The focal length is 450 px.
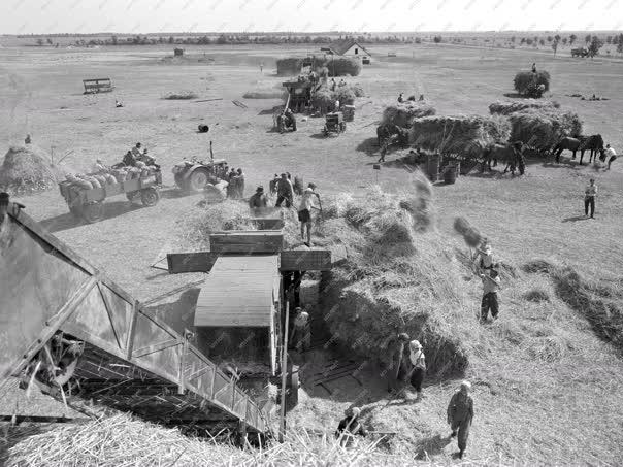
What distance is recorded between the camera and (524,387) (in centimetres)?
762

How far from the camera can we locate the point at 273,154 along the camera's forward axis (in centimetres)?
2313

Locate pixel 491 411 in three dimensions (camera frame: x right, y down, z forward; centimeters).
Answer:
(288, 286, 721)

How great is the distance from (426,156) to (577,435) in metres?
16.0

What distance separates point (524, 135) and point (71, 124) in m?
27.8

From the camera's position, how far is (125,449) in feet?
10.2

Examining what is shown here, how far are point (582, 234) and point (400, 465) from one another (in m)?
13.3

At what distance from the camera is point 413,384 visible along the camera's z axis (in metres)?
7.57

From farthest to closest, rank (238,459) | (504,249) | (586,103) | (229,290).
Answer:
(586,103)
(504,249)
(229,290)
(238,459)

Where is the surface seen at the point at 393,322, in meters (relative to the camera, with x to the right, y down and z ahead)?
(1.46, 1.57, 8.03)

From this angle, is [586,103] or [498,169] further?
[586,103]

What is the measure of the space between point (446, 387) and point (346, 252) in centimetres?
317

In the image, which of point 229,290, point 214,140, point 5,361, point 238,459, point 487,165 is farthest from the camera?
point 214,140

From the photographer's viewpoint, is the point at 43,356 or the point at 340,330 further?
the point at 340,330

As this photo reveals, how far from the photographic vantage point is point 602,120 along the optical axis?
29.4 m

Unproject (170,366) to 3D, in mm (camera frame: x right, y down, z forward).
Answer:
(-1155, 1093, 3748)

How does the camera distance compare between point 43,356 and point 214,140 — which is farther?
point 214,140

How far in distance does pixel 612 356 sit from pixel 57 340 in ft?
30.1

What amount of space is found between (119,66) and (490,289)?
2965 inches

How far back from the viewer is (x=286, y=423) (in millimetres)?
7012

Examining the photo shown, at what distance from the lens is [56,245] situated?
2.40m

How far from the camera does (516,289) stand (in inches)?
407

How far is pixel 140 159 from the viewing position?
17.3 meters
